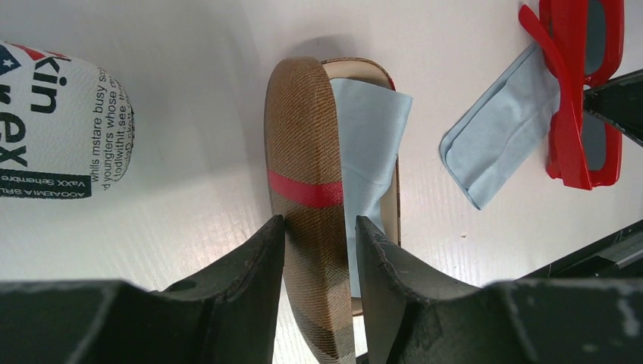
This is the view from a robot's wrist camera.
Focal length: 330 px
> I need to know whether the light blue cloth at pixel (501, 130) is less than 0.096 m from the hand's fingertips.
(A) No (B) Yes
A
